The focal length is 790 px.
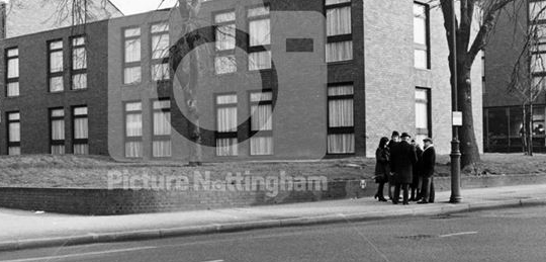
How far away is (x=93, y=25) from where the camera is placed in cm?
3899

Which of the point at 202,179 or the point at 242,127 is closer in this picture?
the point at 202,179

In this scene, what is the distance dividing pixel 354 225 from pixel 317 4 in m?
16.6

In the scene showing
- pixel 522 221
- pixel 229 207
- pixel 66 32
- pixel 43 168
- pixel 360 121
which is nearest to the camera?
pixel 522 221

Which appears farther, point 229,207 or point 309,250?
point 229,207

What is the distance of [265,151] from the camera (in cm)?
3233

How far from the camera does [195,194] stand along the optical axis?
64.9ft

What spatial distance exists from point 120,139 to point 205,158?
19.8ft

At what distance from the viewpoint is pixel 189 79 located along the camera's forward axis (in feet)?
86.4

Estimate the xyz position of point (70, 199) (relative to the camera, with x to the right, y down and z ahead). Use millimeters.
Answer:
(-5024, 1709, 19371)

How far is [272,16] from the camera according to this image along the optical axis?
32.4m

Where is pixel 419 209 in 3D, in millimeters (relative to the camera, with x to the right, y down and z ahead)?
(3573, 1927, 19819)

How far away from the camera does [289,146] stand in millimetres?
31730

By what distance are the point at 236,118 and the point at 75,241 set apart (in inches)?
742

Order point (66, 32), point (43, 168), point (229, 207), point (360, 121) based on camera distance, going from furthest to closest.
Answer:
point (66, 32), point (360, 121), point (43, 168), point (229, 207)

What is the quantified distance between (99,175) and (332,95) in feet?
36.8

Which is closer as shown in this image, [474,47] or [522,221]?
[522,221]

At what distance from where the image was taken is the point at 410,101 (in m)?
33.0

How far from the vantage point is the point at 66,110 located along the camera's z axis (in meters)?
40.1

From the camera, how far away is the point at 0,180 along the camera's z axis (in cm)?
2331

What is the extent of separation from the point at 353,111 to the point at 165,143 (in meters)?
9.58

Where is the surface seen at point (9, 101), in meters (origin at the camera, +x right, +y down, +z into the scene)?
(-14.84, -1.63, 43.57)

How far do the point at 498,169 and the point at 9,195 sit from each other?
17268mm
